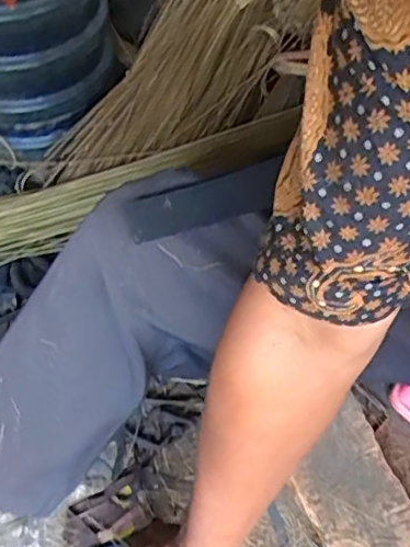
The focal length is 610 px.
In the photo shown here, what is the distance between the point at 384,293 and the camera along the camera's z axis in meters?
0.331

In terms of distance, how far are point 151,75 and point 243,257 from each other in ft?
1.594

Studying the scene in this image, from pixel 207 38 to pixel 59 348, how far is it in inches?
22.29

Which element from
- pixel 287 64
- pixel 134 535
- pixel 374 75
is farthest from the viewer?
pixel 287 64

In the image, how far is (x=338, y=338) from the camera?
14.54 inches

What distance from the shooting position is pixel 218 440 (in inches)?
16.23

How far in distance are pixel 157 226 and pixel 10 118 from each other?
1.644 feet

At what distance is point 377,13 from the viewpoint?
24.7cm

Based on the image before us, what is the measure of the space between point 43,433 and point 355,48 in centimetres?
39.8

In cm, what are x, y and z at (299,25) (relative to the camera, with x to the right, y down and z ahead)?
(12.1, -31.8, 83.7)

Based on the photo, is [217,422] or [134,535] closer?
[217,422]

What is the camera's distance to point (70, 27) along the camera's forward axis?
0.821 metres

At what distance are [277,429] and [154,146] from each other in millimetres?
524

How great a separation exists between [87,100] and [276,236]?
2.169 feet

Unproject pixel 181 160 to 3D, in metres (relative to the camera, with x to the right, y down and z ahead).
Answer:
(-0.030, -0.140, 0.785)

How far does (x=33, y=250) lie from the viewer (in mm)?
769

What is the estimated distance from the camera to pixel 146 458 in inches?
26.25

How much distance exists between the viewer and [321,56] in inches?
11.57

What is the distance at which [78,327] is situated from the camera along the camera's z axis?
49.6cm

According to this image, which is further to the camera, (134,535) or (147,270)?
(134,535)

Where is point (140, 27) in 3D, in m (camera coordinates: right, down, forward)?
(-0.123, -0.460, 1.200)

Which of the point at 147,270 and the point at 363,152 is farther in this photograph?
the point at 147,270

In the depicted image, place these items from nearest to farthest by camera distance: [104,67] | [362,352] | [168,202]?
[362,352] → [168,202] → [104,67]
